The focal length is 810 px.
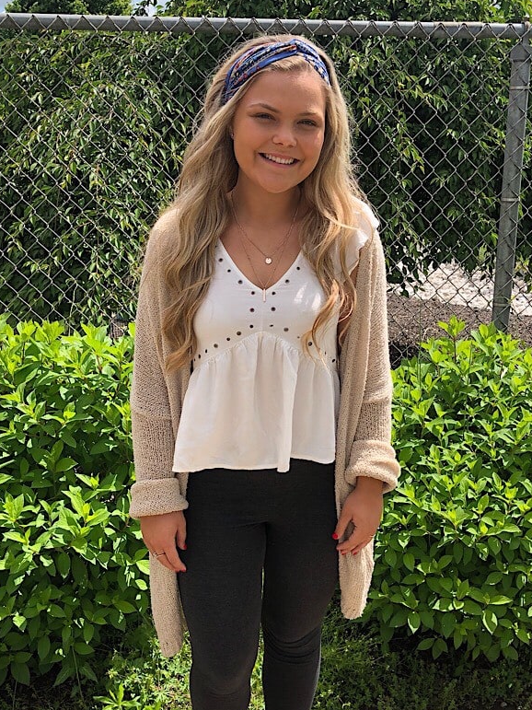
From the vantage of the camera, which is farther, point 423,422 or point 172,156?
point 172,156

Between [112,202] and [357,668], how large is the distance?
2.18 meters

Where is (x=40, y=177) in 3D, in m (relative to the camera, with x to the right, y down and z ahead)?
(-1.00, -0.79, 3.65)

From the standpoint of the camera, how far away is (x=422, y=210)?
4179mm

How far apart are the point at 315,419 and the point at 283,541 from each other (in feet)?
1.00

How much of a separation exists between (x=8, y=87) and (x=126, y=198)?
75 centimetres

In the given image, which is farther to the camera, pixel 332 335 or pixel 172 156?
pixel 172 156

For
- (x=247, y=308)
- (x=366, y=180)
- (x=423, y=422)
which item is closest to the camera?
(x=247, y=308)

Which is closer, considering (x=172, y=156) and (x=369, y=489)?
(x=369, y=489)

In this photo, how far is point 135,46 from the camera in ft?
12.3

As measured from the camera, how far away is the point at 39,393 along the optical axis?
2569 millimetres

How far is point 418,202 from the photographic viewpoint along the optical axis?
443cm

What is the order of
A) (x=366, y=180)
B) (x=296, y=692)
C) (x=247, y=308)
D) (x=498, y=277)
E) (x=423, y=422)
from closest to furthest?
(x=247, y=308) < (x=296, y=692) < (x=423, y=422) < (x=498, y=277) < (x=366, y=180)

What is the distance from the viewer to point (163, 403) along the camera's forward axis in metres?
1.85

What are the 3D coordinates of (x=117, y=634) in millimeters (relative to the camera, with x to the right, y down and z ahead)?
(-505, 947, 2715)

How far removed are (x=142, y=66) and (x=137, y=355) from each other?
2358 millimetres

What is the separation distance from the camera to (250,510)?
1.81 metres

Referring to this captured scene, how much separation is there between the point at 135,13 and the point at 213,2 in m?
0.47

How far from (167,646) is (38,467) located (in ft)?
2.60

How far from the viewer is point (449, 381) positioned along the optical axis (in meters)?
2.82

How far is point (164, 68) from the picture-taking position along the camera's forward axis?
12.6 ft

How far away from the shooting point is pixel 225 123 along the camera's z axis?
1760 mm

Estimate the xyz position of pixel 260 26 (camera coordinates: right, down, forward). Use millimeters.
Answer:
(-23, -1278, 3239)
